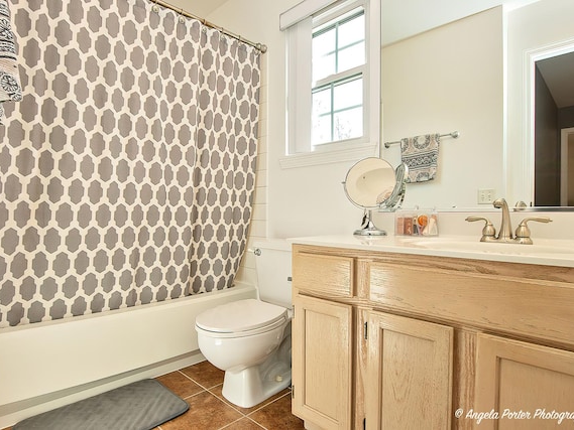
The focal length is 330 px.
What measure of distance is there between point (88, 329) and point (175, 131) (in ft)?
3.82

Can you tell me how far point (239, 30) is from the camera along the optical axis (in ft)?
8.49

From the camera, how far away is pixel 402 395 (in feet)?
3.51

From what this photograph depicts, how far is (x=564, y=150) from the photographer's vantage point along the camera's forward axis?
1.25m

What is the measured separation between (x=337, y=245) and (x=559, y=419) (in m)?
0.74

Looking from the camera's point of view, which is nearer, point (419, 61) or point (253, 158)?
point (419, 61)

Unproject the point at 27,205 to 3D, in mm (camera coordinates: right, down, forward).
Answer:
(-1186, -41, 1498)

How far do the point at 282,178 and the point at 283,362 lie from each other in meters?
1.15

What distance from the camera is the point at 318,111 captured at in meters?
2.17

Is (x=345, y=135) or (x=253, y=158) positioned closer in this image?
(x=345, y=135)

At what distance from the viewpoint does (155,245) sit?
1.92m

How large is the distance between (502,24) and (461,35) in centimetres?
16

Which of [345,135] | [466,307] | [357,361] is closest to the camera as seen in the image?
[466,307]

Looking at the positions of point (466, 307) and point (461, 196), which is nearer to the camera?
point (466, 307)

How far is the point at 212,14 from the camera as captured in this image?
2.81 m

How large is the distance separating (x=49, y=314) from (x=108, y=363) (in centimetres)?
37

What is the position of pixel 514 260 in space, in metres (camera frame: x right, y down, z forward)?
(0.58, 0.12, 0.86)

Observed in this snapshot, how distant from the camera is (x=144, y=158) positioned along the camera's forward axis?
186 centimetres

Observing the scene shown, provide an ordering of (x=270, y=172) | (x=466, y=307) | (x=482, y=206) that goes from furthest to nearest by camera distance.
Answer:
(x=270, y=172), (x=482, y=206), (x=466, y=307)

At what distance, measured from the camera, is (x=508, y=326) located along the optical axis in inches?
34.6

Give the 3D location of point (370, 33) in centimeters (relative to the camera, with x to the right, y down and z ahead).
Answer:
(45, -98, 181)

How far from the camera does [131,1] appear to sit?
1789 millimetres

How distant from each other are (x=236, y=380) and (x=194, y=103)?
160cm
